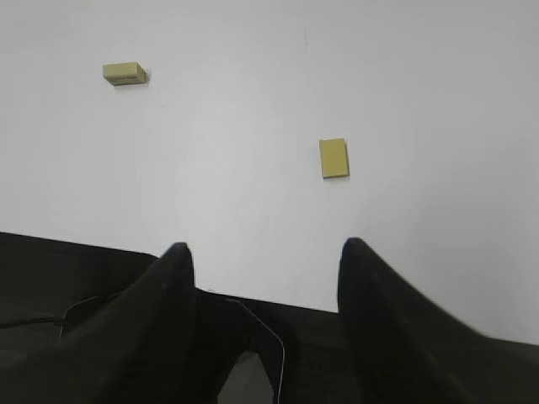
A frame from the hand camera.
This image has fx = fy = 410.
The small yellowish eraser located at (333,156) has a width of 0.9 inches.
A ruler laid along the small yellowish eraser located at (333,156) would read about 1.3 inches.
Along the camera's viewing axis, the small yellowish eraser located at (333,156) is 13.5 inches out.
